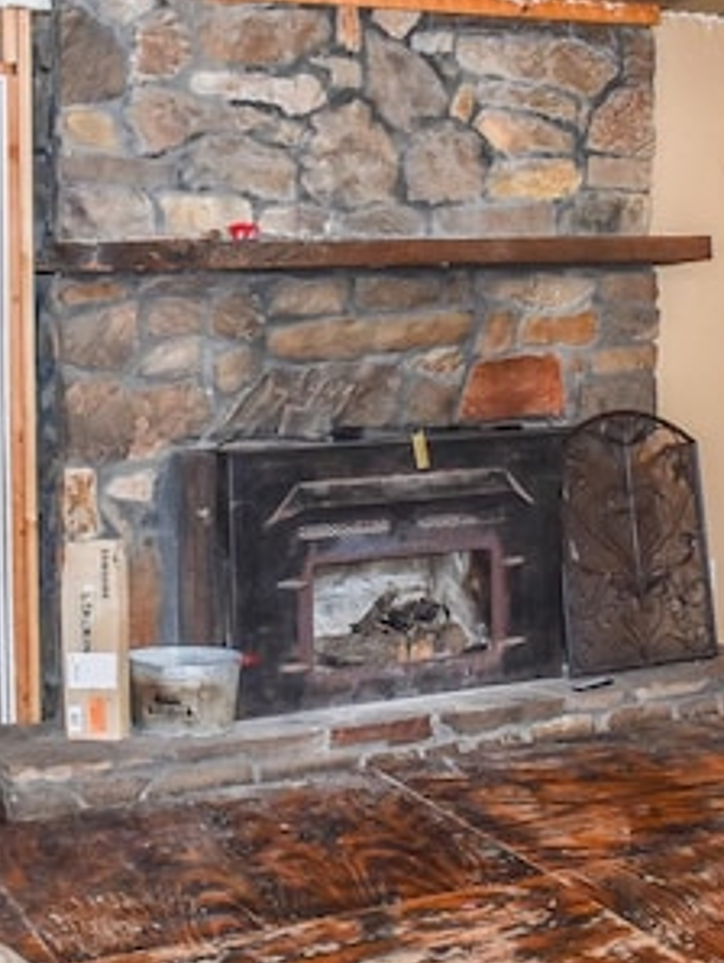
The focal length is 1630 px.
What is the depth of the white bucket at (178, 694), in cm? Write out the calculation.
Endpoints: (130, 688), (239, 688)
True size ~ 30.8 cm
Apparent size = 239 - 130 = 109 px
Depth = focal length * true size / apparent size = 1630 * 30.8 / 109 = 460.6 cm
